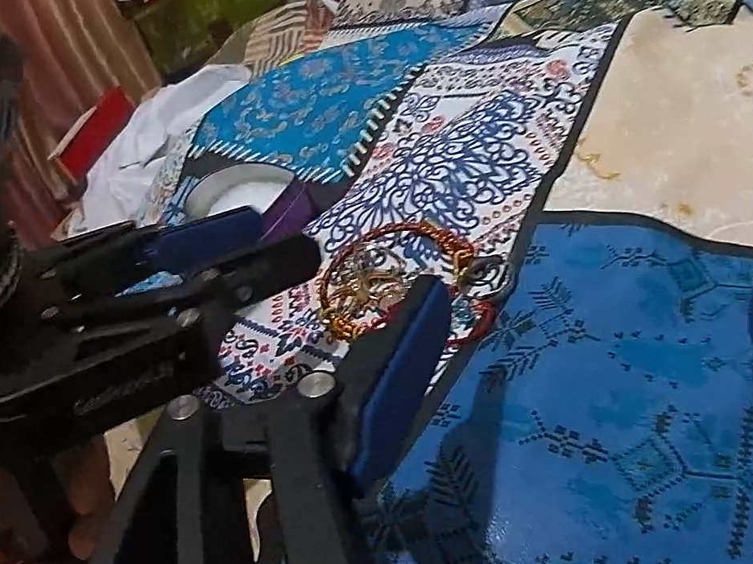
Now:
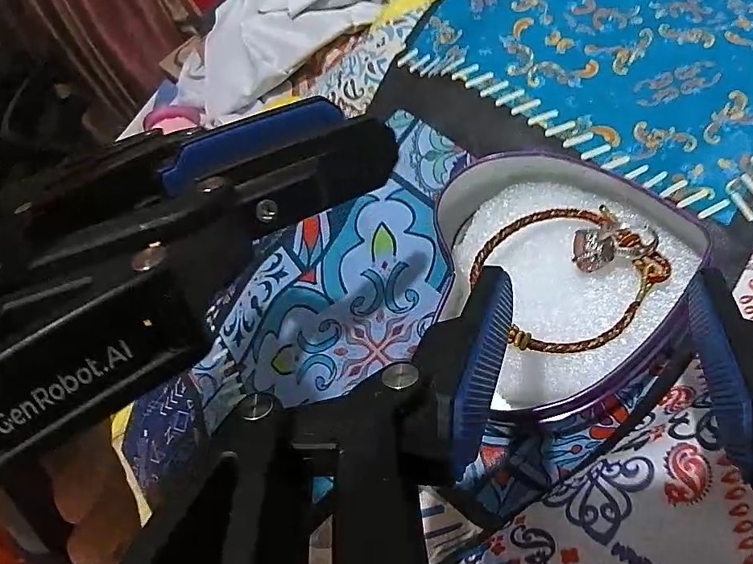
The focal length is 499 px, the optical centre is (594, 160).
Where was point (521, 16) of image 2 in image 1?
[246, 107]
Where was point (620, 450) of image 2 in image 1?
hidden
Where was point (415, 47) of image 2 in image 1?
[196, 143]
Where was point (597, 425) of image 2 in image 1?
hidden
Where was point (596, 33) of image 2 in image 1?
[287, 105]
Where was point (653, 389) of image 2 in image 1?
hidden
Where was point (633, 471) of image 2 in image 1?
hidden
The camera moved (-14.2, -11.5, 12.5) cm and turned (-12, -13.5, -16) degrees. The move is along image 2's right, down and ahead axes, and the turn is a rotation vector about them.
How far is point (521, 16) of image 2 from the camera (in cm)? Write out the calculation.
Match in image 1: (246, 107)
Lens distortion: too large to triangulate
Estimated depth ≈ 26.8 cm
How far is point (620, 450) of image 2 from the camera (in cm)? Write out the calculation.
Match in image 1: hidden, so can't triangulate
Estimated depth ≈ 12.7 cm
